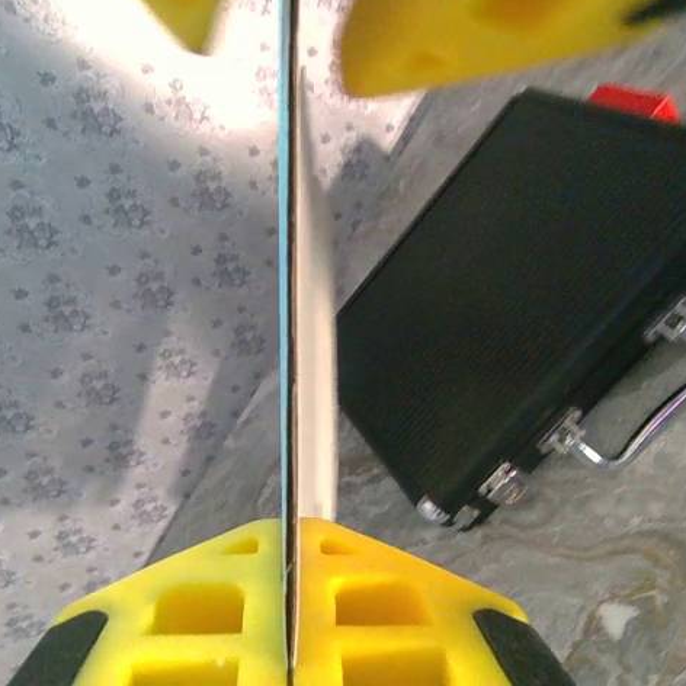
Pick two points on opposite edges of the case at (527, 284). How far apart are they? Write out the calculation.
Actual size ≈ 23.5 cm
Edges: (428, 204), (677, 407)
Size in the image = √((677 − 428)² + (407 − 204)²) = 321 px
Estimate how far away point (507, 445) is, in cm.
36.2
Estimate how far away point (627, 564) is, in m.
0.339
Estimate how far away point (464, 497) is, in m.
0.371
